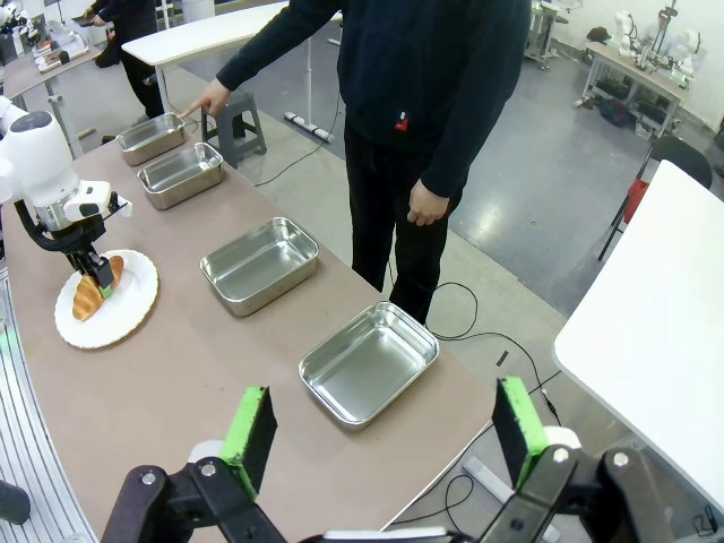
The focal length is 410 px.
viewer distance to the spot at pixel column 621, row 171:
267 centimetres.
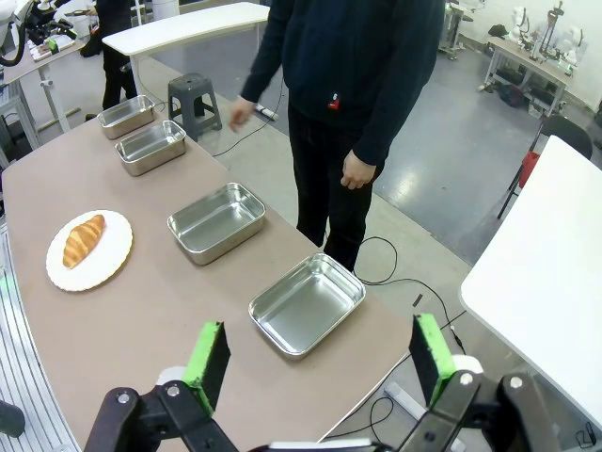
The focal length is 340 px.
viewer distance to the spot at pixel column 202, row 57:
343 centimetres.
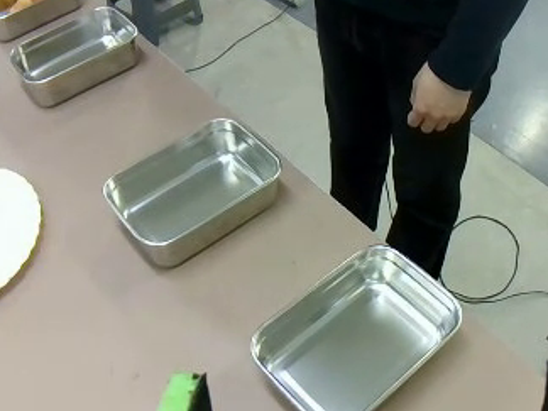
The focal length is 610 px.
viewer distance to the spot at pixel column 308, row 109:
220 centimetres.
